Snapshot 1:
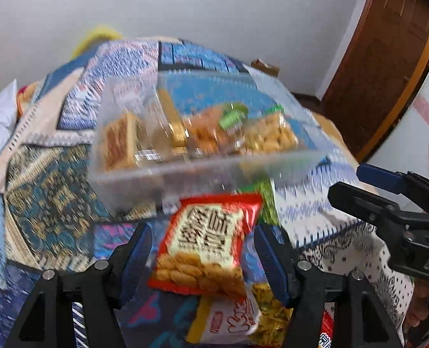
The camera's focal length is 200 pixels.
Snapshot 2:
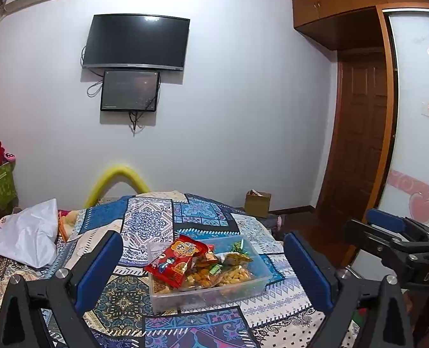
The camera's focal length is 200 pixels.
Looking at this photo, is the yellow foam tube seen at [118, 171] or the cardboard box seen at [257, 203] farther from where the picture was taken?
The cardboard box
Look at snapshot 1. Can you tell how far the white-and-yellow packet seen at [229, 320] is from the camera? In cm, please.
11.6 centimeters
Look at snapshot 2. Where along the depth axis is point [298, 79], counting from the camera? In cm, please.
166.4 centimeters
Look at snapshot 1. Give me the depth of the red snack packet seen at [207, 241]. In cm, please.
13.9 centimeters
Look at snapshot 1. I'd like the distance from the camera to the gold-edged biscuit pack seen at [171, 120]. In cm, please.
16.3 centimeters
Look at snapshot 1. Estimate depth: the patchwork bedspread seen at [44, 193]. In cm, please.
18.0 centimeters
